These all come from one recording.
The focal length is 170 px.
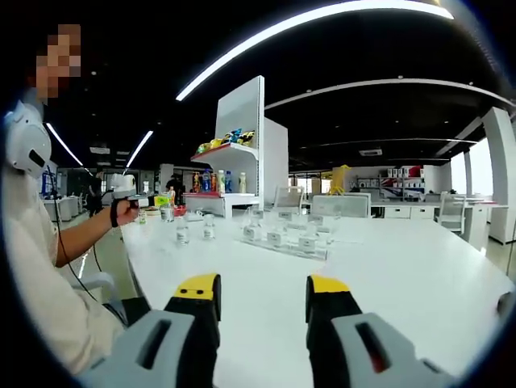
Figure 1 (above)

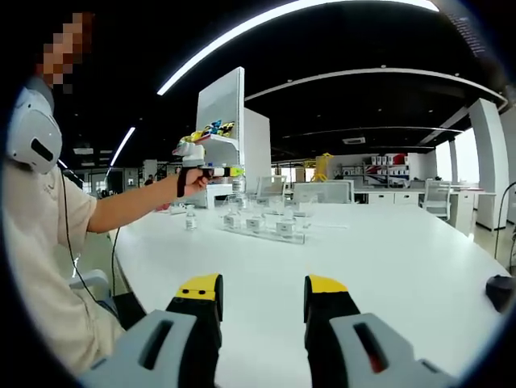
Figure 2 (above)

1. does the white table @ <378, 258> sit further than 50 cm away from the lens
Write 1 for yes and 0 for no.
0
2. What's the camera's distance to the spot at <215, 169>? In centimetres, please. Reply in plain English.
Its depth is about 47.1 cm.
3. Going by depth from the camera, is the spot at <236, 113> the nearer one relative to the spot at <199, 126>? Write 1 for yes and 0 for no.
1
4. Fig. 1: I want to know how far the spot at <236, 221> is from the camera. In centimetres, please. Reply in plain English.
It's about 105.2 cm away.
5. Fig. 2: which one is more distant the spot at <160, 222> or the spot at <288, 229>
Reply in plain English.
The spot at <160, 222> is more distant.
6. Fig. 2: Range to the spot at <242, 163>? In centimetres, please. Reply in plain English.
It's roughly 141.7 cm from the lens.
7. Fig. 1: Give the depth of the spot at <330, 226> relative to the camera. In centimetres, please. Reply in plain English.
44.9 cm, roughly.
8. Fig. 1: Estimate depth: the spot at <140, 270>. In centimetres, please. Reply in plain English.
Its depth is about 28.7 cm.
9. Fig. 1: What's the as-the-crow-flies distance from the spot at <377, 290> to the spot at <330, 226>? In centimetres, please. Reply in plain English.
It comes to 24.0 cm.
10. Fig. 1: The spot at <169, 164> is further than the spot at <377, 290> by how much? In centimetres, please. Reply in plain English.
About 515.4 cm further away.
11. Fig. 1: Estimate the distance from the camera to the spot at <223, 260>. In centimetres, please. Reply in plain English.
Estimated at 41.5 cm.
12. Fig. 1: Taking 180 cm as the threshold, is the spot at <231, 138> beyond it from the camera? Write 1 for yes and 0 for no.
0
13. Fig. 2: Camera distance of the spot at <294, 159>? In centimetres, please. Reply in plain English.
About 527.4 cm from the camera.
